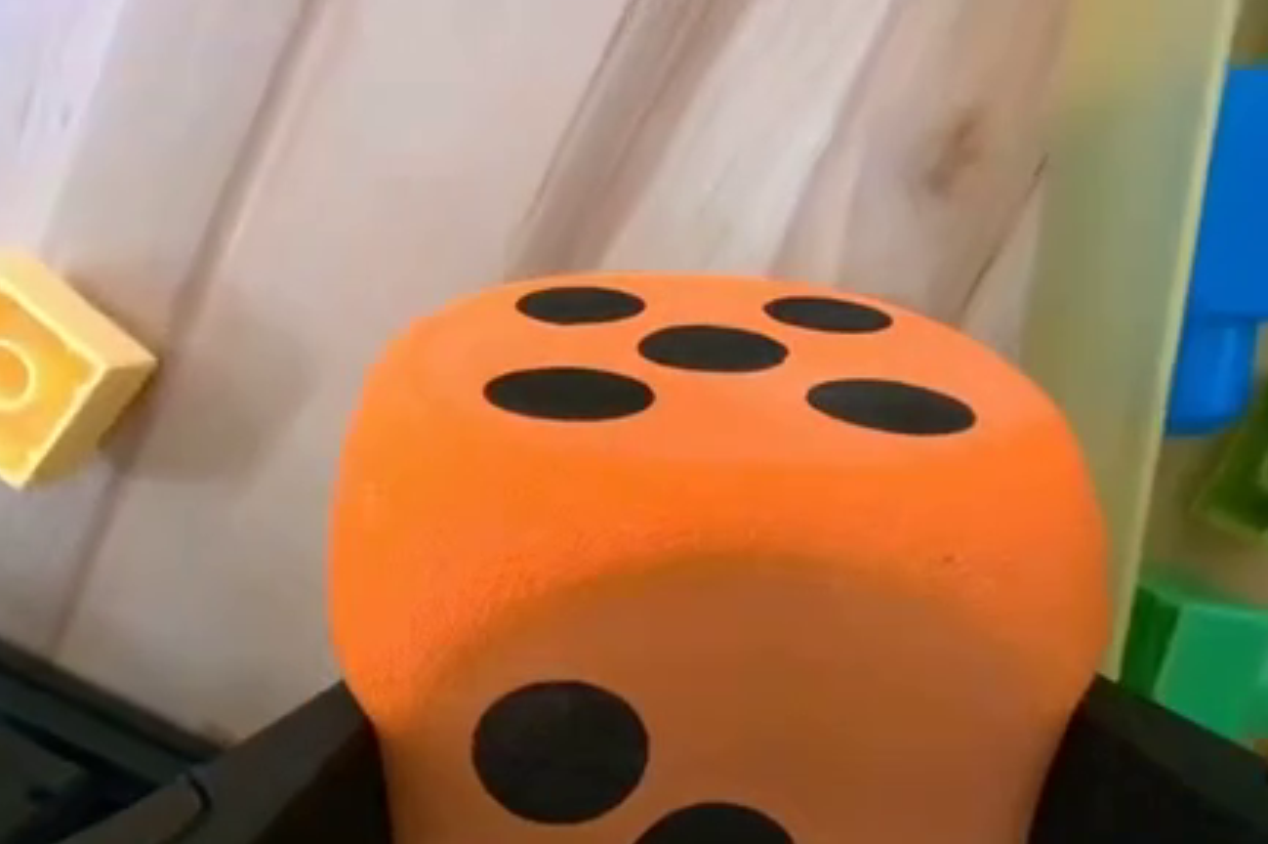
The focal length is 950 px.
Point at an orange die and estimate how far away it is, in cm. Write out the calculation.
Position in the image: (718, 634)
Edges: (341, 657), (1099, 657)
Span in pixels = 1099 - 341 = 758 px
Actual span: about 7.0 cm
Depth = focal length * actual span / span in pixels = 950 * 7.0 / 758 = 8.8 cm
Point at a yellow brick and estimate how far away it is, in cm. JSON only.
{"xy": [21, 361], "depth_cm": 18.0}
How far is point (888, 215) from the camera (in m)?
0.184
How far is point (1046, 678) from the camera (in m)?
0.083
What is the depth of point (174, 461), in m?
0.204
